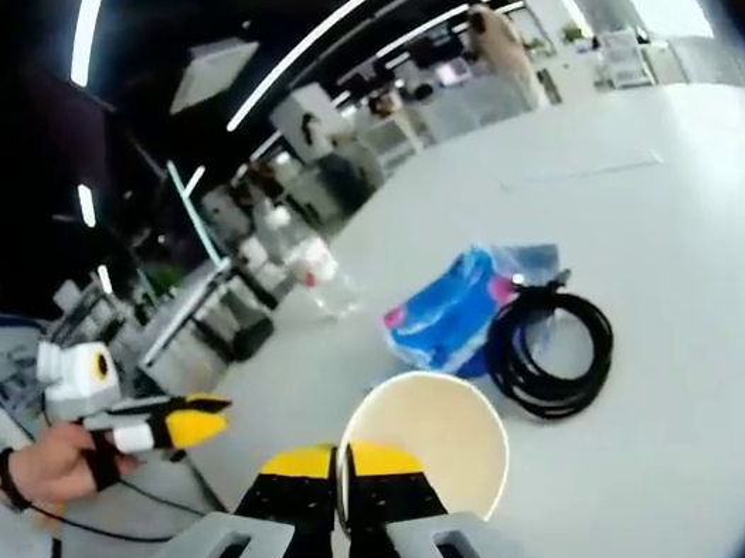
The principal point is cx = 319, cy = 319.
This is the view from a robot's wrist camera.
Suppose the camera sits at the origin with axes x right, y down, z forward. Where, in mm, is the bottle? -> (-28, -62, 383)
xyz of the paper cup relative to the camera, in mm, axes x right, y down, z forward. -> (43, 46, 117)
